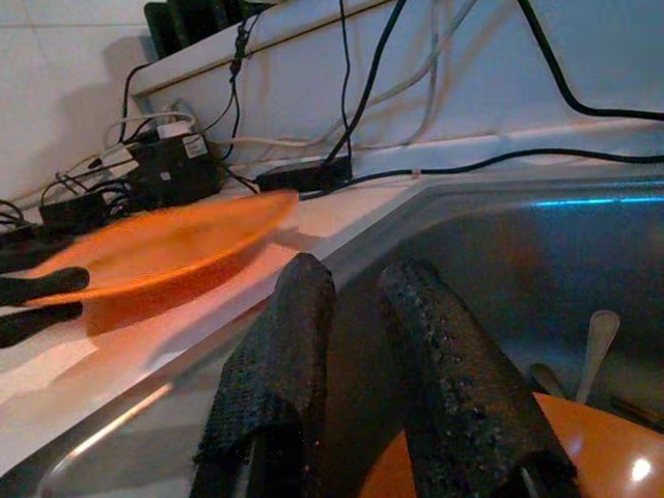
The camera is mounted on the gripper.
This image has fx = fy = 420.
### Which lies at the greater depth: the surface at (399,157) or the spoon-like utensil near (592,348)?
The surface at (399,157) is the more distant one.

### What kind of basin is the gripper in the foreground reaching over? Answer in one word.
Sink

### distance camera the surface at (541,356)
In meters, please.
Estimated at 0.391 meters.

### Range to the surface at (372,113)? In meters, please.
0.520 meters, roughly.

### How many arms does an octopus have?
An octopus has eight arms.

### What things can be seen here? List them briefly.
Orange plates, utensils, sink, cables, black grippers

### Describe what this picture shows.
Black gripper fingers reach over a metal sink holding an orange dish and some utensils, while another gripper holds an orange plate over the counter beside a tangle of cables.

